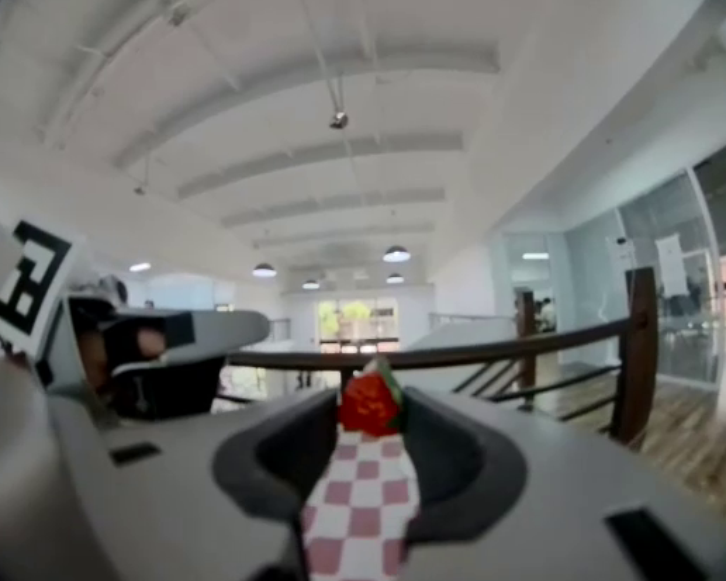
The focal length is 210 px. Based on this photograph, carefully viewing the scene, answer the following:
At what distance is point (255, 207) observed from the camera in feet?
14.936

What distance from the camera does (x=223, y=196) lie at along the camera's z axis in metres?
3.917

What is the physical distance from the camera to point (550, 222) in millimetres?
2873

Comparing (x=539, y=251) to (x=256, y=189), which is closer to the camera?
(x=539, y=251)

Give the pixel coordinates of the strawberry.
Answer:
(370, 403)

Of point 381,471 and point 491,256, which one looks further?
point 491,256

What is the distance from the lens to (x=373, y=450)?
0.566 metres

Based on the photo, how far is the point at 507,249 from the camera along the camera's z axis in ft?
9.964

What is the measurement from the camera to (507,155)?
177.3 cm

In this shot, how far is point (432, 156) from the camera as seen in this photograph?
310.7cm

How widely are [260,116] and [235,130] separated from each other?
50.0 cm

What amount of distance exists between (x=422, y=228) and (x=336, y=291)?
3046 millimetres

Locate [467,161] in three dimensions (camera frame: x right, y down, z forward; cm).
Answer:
(167.6, -208.0, 287.5)

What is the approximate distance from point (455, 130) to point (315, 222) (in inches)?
147.02

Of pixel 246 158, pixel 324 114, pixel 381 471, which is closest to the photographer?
pixel 381 471

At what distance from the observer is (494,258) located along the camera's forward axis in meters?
3.070

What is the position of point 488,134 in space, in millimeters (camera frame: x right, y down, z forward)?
(1567, -1955, 2048)

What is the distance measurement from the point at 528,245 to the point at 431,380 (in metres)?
3.028
